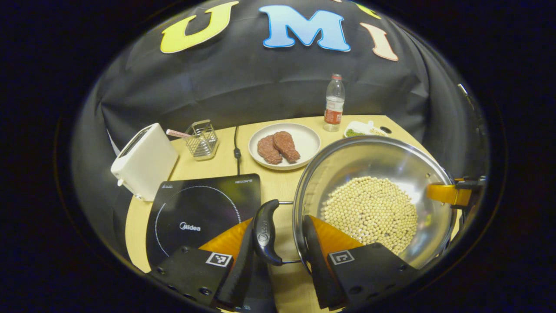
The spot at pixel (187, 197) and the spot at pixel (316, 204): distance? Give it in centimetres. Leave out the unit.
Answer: 25
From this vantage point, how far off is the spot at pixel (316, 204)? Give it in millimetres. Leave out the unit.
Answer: 182
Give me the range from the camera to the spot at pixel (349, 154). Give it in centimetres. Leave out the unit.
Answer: 20
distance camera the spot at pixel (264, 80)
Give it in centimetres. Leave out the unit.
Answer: 43
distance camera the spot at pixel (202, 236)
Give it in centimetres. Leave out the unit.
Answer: 17
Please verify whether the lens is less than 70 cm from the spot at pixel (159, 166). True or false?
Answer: True.
